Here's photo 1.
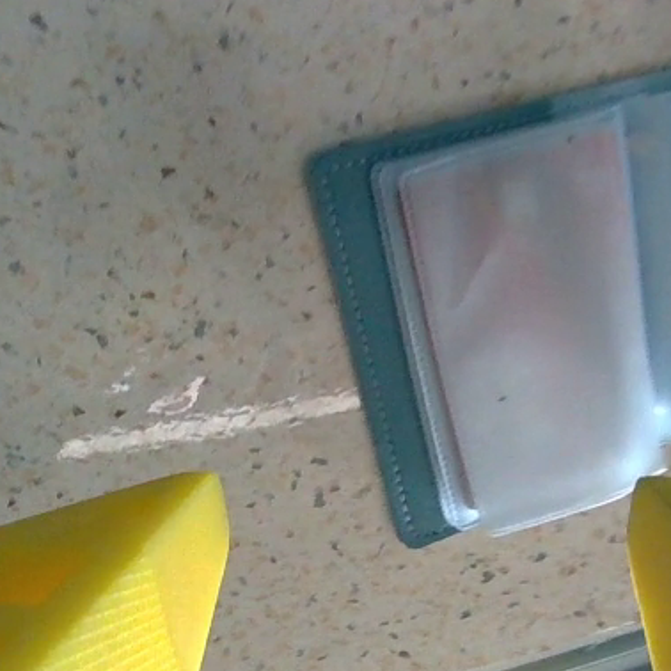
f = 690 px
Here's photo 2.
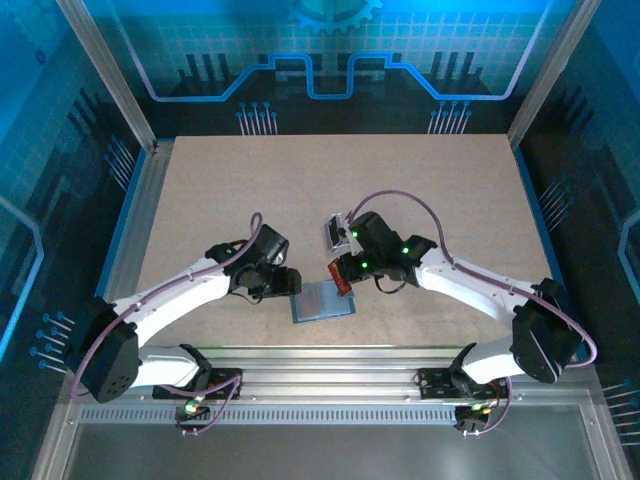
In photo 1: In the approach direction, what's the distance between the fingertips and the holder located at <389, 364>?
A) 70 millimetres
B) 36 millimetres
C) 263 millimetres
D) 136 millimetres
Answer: A
